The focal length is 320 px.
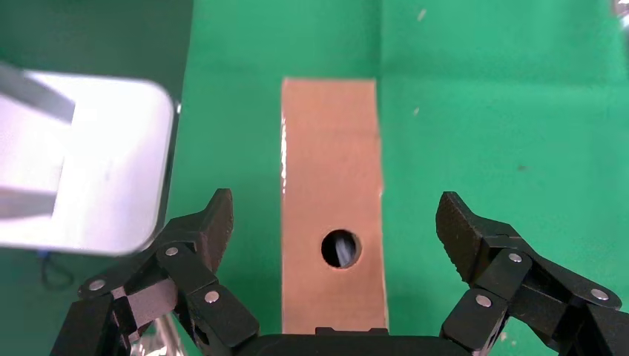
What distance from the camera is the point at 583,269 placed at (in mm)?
365

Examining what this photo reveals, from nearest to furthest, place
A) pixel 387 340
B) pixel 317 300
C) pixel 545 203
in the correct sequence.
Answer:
pixel 387 340 < pixel 317 300 < pixel 545 203

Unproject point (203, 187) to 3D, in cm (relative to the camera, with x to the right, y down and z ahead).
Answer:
(-14.3, 0.7, 41.0)

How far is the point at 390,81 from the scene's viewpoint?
418 millimetres

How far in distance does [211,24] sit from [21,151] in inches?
11.95

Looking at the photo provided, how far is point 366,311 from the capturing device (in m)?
0.149

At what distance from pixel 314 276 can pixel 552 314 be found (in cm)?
9.3

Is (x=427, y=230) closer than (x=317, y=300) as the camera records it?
No

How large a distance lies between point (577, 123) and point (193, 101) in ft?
1.588

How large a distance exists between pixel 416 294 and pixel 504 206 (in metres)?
0.148

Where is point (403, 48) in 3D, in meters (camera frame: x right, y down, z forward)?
(0.114, -0.175, 0.423)

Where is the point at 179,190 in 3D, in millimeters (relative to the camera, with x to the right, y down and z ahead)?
(-174, 11, 411)

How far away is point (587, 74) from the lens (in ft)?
1.308

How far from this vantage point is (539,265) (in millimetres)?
98

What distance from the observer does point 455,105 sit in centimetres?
40.7

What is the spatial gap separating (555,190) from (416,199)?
16.3 centimetres

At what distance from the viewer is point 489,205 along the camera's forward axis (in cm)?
38.4

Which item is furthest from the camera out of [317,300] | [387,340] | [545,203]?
[545,203]

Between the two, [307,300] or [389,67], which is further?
[389,67]

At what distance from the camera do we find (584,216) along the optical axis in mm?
373

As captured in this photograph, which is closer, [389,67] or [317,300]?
[317,300]

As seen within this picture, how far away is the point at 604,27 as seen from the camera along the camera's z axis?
406 mm

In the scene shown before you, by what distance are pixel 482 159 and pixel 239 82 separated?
1.068ft
